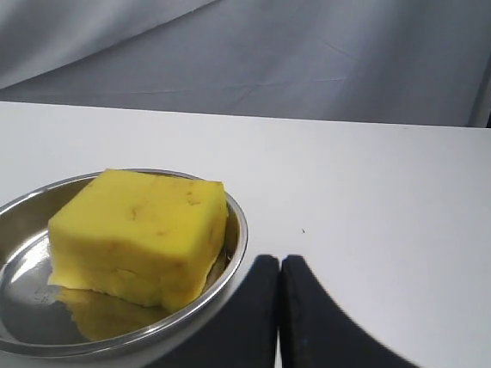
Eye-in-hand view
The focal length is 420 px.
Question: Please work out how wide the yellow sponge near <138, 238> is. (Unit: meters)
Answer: 0.136 m wide.

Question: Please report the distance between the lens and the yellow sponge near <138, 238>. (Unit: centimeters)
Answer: 32.5 cm from the camera.

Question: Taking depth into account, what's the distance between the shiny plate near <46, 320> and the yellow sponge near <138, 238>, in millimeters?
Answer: Roughly 102 mm in a straight line.

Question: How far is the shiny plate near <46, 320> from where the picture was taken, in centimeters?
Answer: Roughly 33.8 cm.

